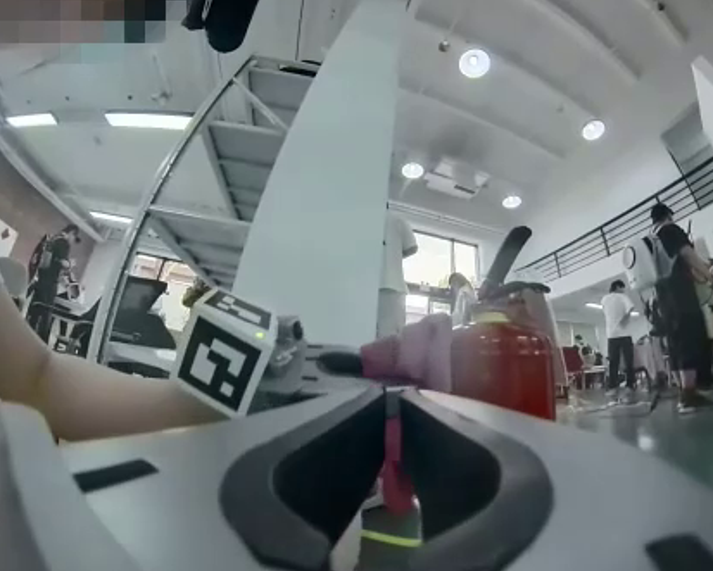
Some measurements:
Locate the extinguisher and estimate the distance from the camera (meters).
(513, 359), 0.20 m
